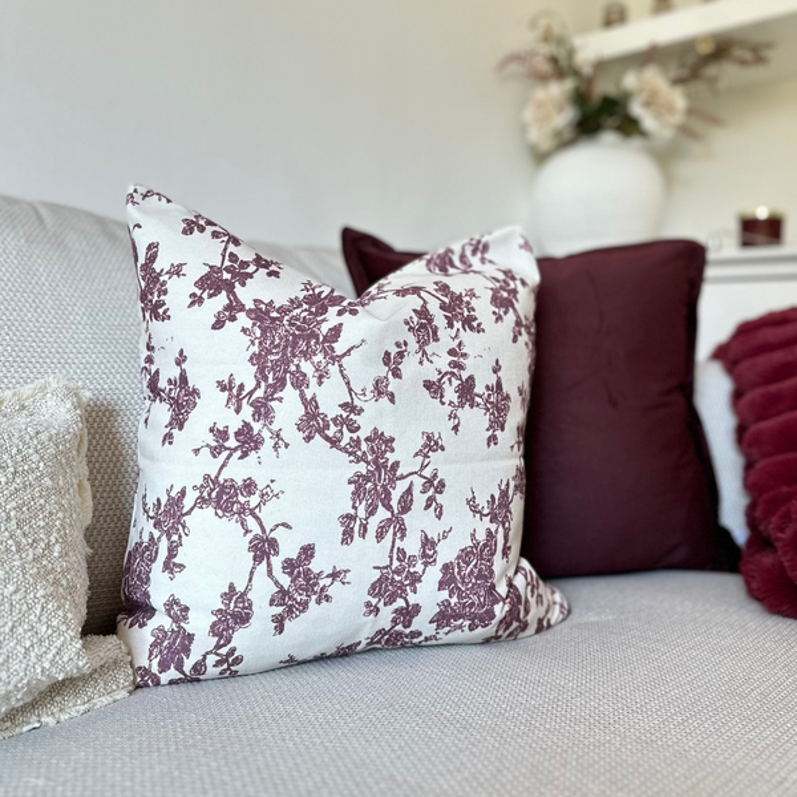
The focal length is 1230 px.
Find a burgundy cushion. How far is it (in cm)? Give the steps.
Location: (609, 412)
Endpoints: (563, 258), (659, 566)
Size in pixels = √((659 − 563)² + (566 − 258)²) = 323 px
Physical size ≈ 40.5 cm
Depth = focal length × physical size ÷ size in pixels = 1230 × 40.5 ÷ 323 = 154.2 cm
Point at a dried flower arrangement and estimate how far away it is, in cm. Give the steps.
Location: (623, 105)
Endpoints: (501, 68), (767, 60)
Size in pixels = √((767 − 501)² + (68 − 60)²) = 266 px
Physical size ≈ 50.0 cm
Depth = focal length × physical size ÷ size in pixels = 1230 × 50.0 ÷ 266 = 231.2 cm
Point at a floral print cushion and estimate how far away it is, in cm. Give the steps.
Location: (326, 454)
Endpoints: (286, 662), (373, 287)
Size in pixels = √((373 − 286)² + (662 − 287)²) = 385 px
Physical size ≈ 40.2 cm
Depth = focal length × physical size ÷ size in pixels = 1230 × 40.2 ÷ 385 = 128.4 cm
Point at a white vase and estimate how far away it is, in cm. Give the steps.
Location: (597, 195)
Endpoints: (530, 226), (659, 166)
Size in pixels = √((659 − 530)² + (226 − 166)²) = 142 px
Physical size ≈ 26.2 cm
Depth = focal length × physical size ÷ size in pixels = 1230 × 26.2 ÷ 142 = 226.9 cm
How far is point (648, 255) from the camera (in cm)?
158.7
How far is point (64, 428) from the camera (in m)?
1.258
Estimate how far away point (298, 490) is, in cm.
126.0
